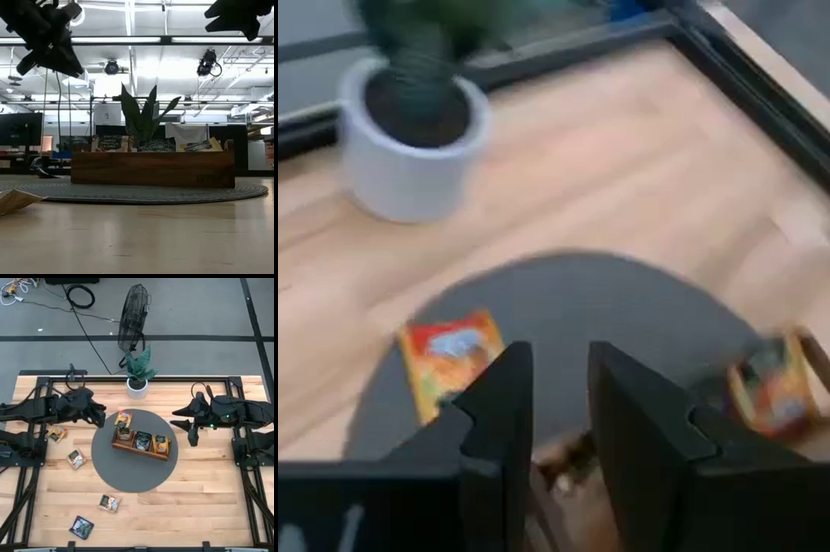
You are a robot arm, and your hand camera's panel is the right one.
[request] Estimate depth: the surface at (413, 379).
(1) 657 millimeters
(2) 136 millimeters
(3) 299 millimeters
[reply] (3) 299 millimeters
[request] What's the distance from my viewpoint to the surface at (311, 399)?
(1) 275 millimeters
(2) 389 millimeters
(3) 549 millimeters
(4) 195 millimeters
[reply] (1) 275 millimeters
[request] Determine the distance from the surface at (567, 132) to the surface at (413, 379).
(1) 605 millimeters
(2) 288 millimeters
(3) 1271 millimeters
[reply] (2) 288 millimeters
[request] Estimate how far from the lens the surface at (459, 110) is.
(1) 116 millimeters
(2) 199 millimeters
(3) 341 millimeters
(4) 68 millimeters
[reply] (3) 341 millimeters
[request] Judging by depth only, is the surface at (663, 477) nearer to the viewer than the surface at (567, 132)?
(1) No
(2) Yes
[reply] (2) Yes
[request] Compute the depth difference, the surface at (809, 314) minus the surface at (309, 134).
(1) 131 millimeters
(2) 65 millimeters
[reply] (1) 131 millimeters
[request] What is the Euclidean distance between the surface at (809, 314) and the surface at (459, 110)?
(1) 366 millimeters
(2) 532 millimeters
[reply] (1) 366 millimeters
